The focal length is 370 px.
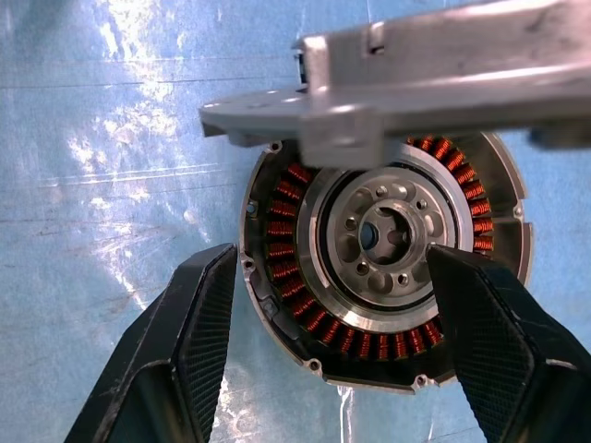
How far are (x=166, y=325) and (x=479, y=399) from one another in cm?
6.4

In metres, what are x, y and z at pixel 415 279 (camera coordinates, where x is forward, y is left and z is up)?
(0.115, -0.039, -0.017)

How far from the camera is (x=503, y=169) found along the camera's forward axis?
0.118 m

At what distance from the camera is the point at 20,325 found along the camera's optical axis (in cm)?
11.5

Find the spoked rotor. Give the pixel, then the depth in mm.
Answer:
(380, 236), 117 mm

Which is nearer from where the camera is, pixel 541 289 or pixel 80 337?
pixel 80 337

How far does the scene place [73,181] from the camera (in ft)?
0.395

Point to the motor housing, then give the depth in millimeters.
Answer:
(295, 276), 116 millimeters

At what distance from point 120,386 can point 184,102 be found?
0.103 meters

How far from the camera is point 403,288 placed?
0.115 meters

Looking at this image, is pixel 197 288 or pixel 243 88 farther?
pixel 243 88

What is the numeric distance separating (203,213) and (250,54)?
6.3 centimetres

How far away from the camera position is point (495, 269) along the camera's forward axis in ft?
0.252

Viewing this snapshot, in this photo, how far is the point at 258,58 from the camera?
139 millimetres

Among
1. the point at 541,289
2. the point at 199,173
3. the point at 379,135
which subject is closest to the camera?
the point at 379,135

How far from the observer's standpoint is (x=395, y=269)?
115 mm

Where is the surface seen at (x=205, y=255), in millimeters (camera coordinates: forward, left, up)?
(92, 22, -8)

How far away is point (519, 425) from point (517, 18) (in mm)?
67

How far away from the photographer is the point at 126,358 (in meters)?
0.060
